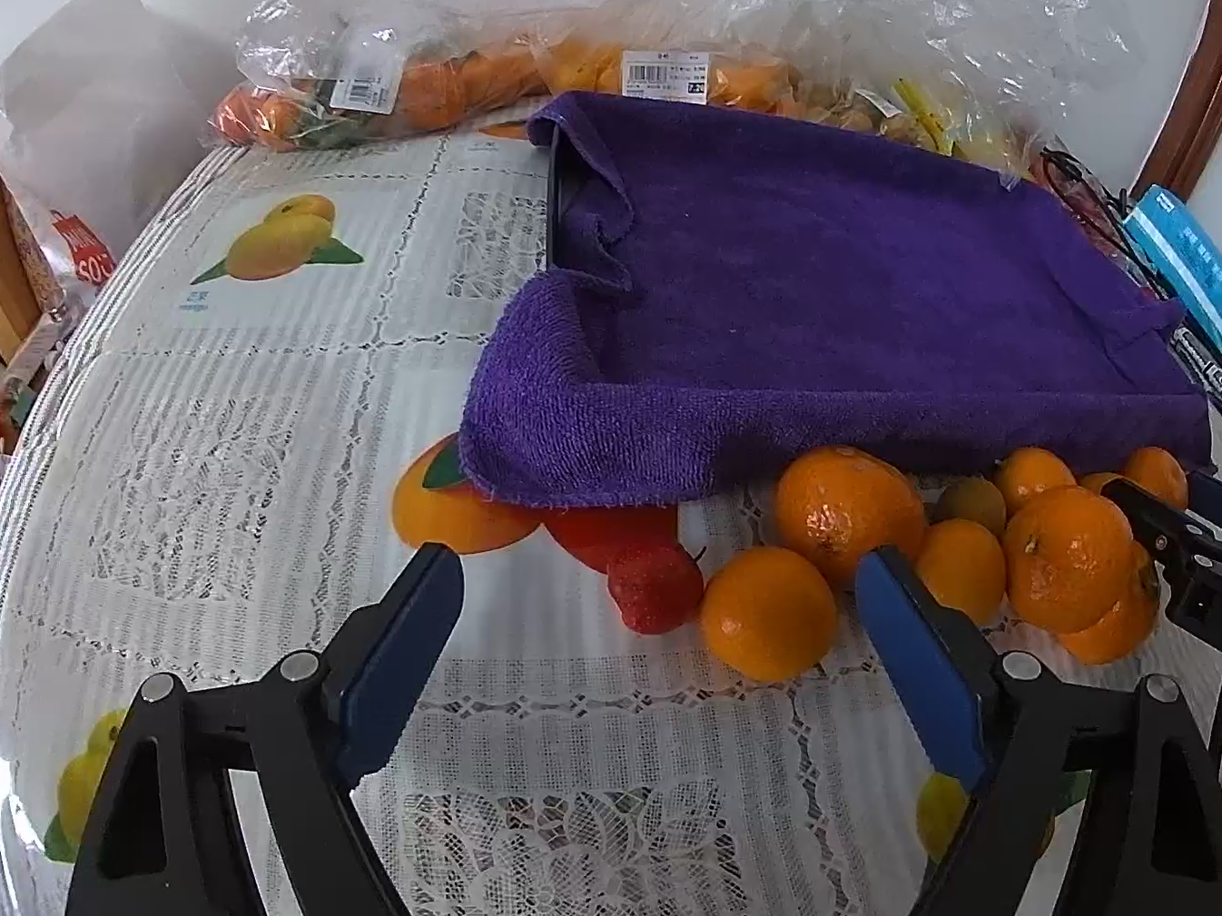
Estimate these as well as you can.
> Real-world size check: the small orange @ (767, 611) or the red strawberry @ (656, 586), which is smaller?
red strawberry
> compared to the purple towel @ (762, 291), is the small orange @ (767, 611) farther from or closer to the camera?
closer
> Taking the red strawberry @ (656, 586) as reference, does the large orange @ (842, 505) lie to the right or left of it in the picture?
right
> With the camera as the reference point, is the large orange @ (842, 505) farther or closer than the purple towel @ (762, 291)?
closer
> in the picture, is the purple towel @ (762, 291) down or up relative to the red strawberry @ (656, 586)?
up
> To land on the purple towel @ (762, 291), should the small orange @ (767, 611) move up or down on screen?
up
